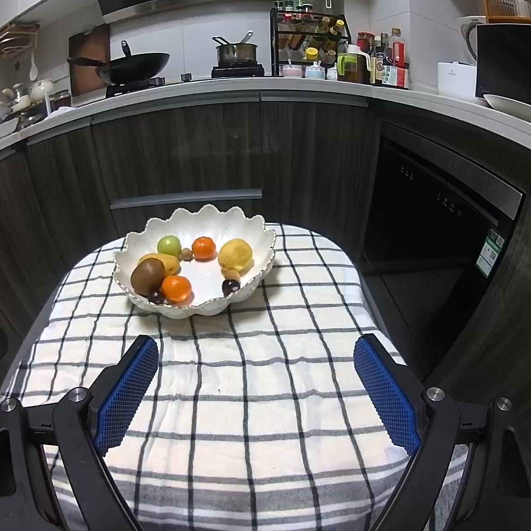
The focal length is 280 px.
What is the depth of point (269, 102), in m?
0.76
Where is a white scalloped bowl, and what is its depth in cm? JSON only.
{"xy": [223, 226], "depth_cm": 56.4}
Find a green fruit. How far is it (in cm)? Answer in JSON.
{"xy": [168, 244], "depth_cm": 49.6}
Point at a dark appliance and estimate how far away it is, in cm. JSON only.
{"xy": [442, 216], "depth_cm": 51.9}
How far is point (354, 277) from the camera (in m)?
0.48
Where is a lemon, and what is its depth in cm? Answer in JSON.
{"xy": [235, 254], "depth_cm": 45.6}
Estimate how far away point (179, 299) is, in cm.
41.4
